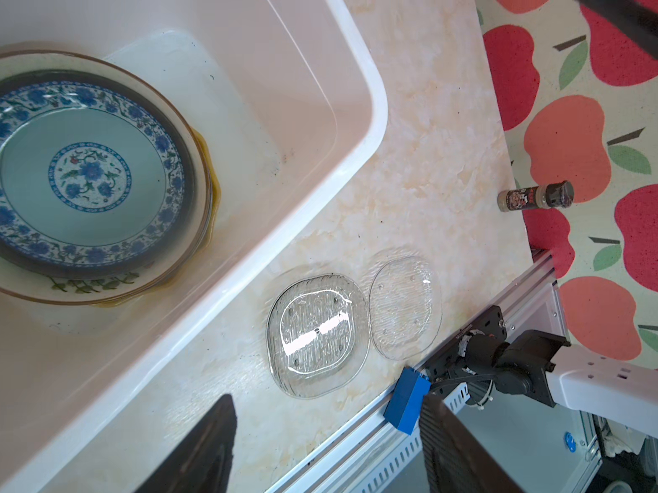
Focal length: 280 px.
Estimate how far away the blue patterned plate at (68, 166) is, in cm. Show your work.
True span ≈ 15.0 cm
Edges: (28, 269), (108, 78)
Span in the image = √((108 − 28)² + (269 − 78)²) = 207 px
Distance from the camera = focal length × true span ÷ span in the image = 280 × 15.0 ÷ 207 = 20.3 cm
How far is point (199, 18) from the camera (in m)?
0.309
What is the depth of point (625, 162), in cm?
47.6
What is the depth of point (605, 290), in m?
0.571
